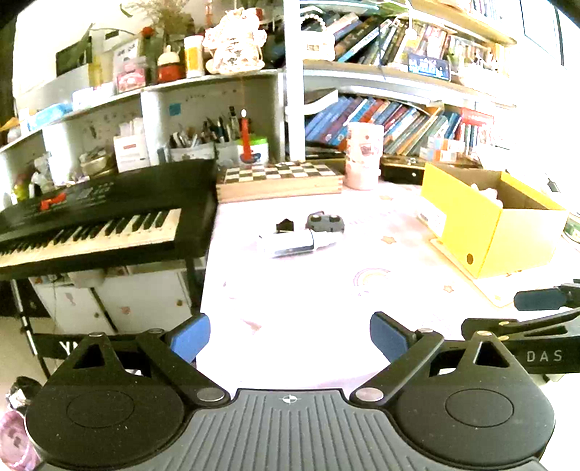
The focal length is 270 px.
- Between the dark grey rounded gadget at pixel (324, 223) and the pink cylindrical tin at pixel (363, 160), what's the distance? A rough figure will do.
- around 27 cm
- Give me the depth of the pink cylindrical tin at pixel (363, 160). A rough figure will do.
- around 60 cm
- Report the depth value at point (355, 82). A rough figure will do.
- around 76 cm
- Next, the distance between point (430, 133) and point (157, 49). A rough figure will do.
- around 95 cm
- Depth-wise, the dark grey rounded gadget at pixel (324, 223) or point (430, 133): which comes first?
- the dark grey rounded gadget at pixel (324, 223)
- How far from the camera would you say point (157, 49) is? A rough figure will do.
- around 59 cm
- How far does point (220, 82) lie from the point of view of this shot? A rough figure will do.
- around 76 cm
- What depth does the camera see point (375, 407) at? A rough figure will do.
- around 6 cm
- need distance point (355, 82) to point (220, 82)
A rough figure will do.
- around 45 cm
